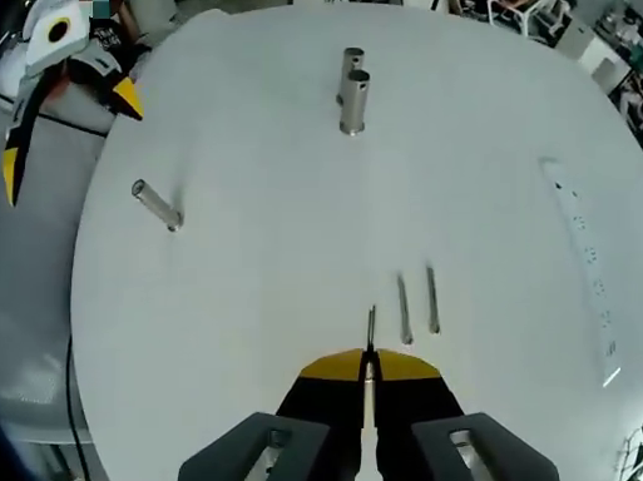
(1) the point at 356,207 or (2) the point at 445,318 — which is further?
(1) the point at 356,207

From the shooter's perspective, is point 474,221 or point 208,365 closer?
point 208,365

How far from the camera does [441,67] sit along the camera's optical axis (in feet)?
0.962

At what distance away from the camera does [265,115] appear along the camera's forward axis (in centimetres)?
25.7

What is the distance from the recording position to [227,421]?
0.160m

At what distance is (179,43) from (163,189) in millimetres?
363

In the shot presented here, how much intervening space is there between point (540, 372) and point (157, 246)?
0.368 metres

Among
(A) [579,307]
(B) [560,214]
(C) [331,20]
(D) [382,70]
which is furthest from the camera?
(C) [331,20]

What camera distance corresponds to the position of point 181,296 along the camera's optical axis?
19.4 centimetres

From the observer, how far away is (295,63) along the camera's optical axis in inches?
11.49

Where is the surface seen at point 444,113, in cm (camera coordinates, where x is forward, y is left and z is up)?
(25.7, -13.8, 14.7)

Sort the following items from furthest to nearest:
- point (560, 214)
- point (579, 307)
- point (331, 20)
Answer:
point (331, 20) > point (560, 214) > point (579, 307)

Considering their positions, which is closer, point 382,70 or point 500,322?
point 500,322

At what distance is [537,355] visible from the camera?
0.164 meters

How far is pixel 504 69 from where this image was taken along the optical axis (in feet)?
1.009

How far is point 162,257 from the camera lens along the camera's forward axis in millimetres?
205

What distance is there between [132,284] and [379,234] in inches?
8.94

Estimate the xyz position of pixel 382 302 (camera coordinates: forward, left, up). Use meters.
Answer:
(0.190, -0.045, -0.046)

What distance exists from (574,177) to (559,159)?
0.034 meters

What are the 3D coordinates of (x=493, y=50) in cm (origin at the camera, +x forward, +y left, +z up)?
(33.1, -31.5, 36.9)

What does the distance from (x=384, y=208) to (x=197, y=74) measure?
325mm

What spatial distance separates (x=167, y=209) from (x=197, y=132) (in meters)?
0.109

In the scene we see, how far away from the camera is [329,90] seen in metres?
0.269
